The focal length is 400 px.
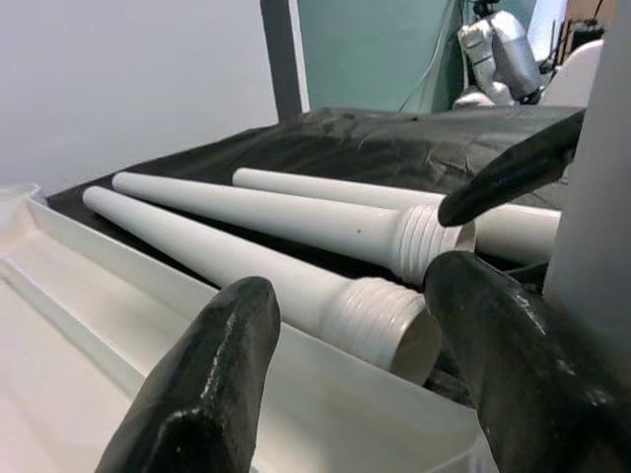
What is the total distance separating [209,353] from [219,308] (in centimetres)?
1.4

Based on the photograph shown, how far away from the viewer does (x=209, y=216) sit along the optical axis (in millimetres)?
302

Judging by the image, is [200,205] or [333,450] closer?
[333,450]

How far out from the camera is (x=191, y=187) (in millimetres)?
326

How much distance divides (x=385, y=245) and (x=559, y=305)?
0.323ft

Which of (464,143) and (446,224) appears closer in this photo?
(446,224)

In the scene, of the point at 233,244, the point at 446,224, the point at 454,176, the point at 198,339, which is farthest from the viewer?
the point at 454,176

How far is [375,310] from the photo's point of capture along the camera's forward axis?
5.41 inches

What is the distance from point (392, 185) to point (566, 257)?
0.854 feet

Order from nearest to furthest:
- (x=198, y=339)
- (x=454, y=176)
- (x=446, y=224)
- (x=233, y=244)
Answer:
(x=198, y=339)
(x=446, y=224)
(x=233, y=244)
(x=454, y=176)

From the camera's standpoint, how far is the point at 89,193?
0.409 meters

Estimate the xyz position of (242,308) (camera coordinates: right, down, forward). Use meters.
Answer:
(-0.016, 0.015, 0.080)

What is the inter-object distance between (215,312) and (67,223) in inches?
12.09

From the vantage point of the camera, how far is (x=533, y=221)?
7.34 inches

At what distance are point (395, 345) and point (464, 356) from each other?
0.144 feet

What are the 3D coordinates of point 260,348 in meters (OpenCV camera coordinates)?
(-0.013, 0.024, 0.083)

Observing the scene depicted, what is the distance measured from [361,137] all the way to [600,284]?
0.410 metres

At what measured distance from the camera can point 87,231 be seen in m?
0.296

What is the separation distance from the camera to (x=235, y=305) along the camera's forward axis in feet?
0.265

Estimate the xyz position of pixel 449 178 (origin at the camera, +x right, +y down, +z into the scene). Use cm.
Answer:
(10.0, -4.4, 32.2)

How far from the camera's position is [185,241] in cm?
24.6

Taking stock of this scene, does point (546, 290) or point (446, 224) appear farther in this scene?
point (446, 224)

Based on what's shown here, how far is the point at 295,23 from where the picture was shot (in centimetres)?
84.9
